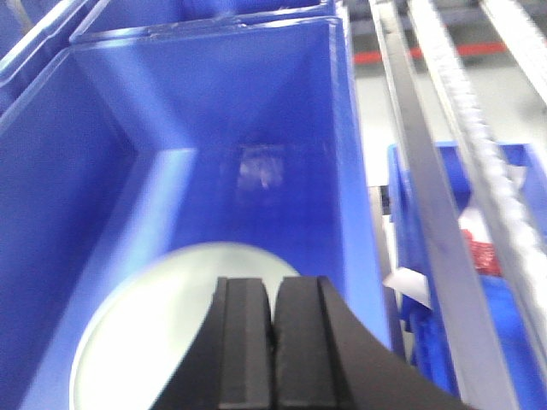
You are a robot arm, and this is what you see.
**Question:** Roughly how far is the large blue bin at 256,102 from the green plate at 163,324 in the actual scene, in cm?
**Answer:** Looks like 30.4 cm.

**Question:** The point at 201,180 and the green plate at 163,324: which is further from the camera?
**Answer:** The point at 201,180 is further.

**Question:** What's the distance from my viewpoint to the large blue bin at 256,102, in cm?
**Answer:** Depth: 56.4 cm.

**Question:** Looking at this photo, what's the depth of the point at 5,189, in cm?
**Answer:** It's about 41.0 cm away.

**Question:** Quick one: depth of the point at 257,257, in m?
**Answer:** 0.419 m from the camera.

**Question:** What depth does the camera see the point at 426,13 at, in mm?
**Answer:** 861 mm, roughly.

